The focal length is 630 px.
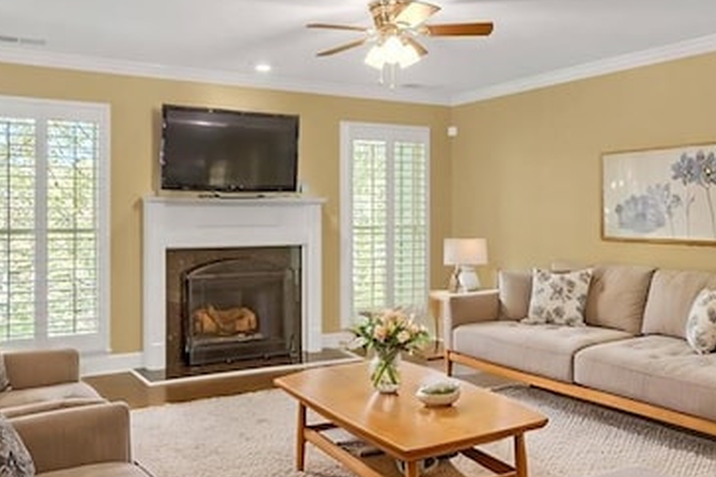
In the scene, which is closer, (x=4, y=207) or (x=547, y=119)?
(x=4, y=207)

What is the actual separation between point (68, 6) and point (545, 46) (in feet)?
11.5

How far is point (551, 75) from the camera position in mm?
6115

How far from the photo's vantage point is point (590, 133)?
586cm

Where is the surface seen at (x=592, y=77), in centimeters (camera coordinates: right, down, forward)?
(196, -138, 583)

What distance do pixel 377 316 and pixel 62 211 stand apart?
9.92ft

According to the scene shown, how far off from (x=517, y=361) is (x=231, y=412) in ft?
6.95

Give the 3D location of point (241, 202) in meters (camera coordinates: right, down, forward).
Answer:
(-1.08, -0.34, 5.71)

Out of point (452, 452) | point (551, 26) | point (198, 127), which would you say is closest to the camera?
point (452, 452)

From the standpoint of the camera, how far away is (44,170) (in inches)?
192

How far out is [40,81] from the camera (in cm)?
483

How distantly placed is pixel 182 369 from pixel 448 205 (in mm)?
3490

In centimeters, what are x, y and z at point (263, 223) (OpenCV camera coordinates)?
(-90, -14, 587)

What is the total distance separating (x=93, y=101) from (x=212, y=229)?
1.51 metres

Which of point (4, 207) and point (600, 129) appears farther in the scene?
point (600, 129)

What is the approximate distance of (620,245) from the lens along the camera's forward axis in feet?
18.6

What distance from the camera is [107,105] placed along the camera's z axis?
5.15 meters

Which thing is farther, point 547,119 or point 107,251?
point 547,119

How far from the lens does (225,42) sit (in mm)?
4696

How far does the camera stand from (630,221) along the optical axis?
5.56 m

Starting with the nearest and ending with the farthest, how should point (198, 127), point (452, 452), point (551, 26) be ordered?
1. point (452, 452)
2. point (551, 26)
3. point (198, 127)

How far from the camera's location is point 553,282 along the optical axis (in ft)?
17.6

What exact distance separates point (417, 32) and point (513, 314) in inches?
109
